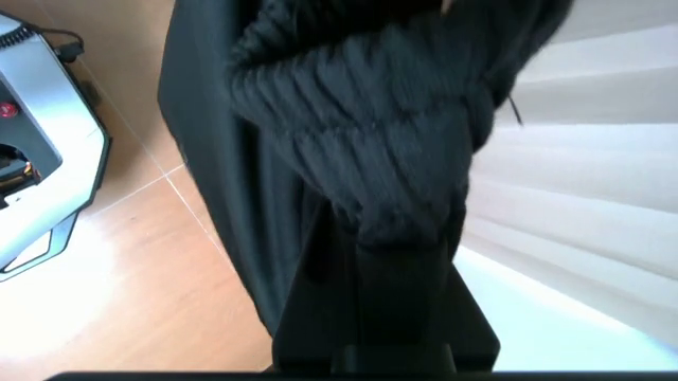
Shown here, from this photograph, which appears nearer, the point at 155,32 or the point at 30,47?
the point at 30,47

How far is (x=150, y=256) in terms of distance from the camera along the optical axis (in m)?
1.058

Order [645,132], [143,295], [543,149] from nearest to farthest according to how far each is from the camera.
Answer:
[645,132]
[543,149]
[143,295]

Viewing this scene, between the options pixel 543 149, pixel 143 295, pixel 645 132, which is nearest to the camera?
pixel 645 132

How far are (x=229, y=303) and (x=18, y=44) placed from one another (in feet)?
3.037

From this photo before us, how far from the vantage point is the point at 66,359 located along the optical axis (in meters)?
1.016

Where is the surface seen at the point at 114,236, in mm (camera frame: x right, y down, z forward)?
(-663, 142, 1000)

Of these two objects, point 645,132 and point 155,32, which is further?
point 155,32

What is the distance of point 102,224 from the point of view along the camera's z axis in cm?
97.7

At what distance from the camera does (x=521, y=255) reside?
41.76 inches

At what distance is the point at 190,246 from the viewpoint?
110.6 cm

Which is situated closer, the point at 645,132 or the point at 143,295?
the point at 645,132

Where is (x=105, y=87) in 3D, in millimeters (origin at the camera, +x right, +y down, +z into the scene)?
(-628, -276, 906)

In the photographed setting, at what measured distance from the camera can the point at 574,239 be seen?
2.805ft

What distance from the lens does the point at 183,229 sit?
1.086 meters

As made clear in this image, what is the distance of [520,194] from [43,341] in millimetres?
1437

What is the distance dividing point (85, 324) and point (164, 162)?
0.556m

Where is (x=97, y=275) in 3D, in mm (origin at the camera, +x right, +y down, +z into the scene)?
(-719, 261, 1003)

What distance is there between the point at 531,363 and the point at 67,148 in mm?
1275

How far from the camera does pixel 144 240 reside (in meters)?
1.040

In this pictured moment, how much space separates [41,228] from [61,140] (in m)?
0.189

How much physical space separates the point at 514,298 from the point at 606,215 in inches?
17.97

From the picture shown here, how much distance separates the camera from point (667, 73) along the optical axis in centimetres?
52.4
